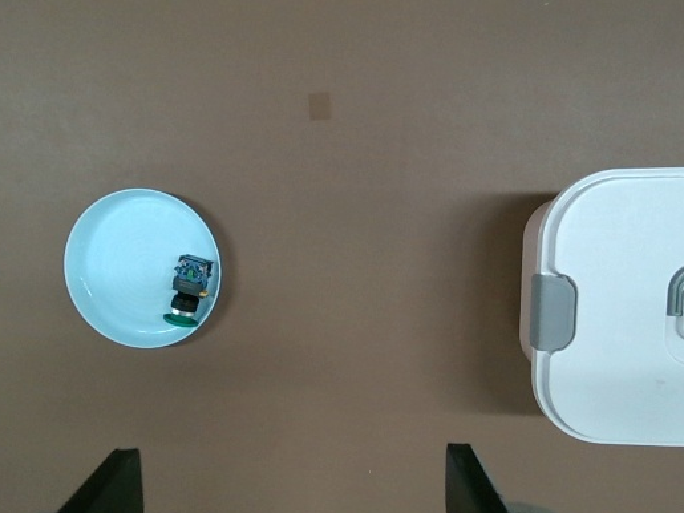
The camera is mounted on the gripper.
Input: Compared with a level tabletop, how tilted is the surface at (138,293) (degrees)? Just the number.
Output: 1
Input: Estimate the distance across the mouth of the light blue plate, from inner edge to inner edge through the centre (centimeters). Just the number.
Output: 17
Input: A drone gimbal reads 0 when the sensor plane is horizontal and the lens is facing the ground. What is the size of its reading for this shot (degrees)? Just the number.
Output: 7
